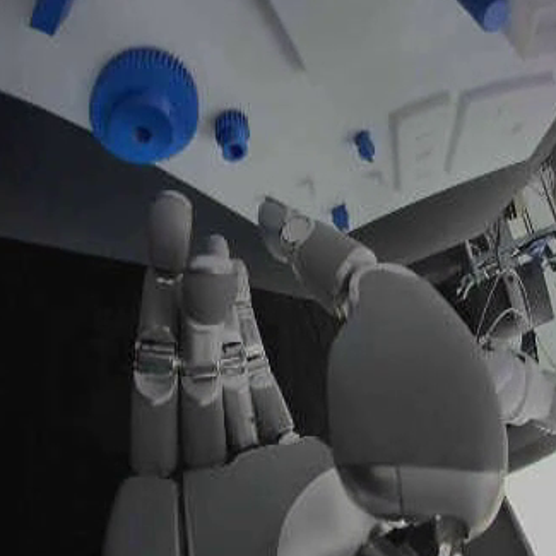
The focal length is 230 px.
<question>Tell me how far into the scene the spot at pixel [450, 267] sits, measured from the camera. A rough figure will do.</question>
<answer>120 cm</answer>
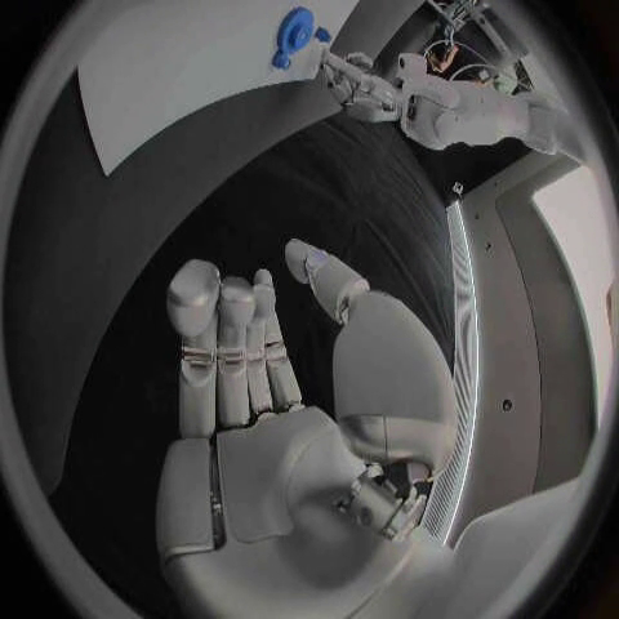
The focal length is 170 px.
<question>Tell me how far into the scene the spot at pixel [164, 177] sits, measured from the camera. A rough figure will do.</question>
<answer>14 cm</answer>
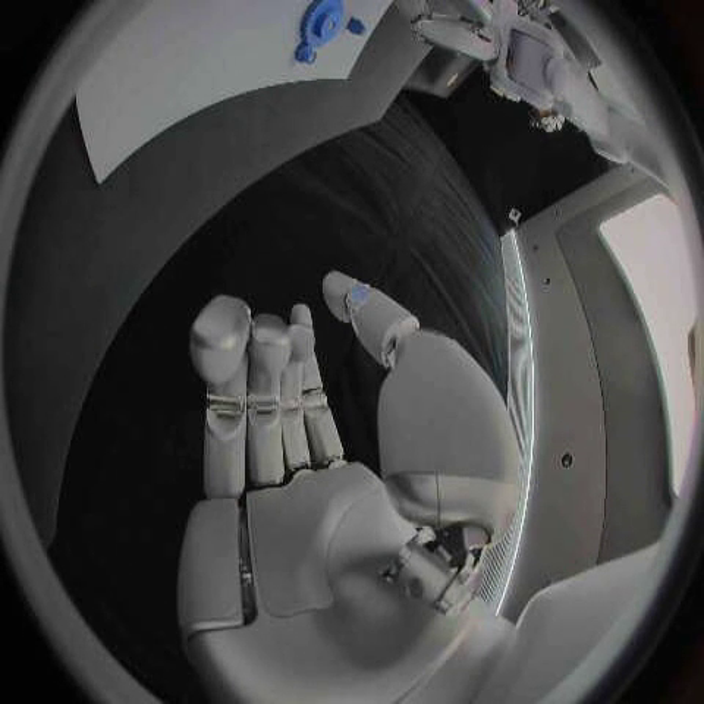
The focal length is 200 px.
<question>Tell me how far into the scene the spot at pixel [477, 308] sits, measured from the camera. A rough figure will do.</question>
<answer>119 cm</answer>
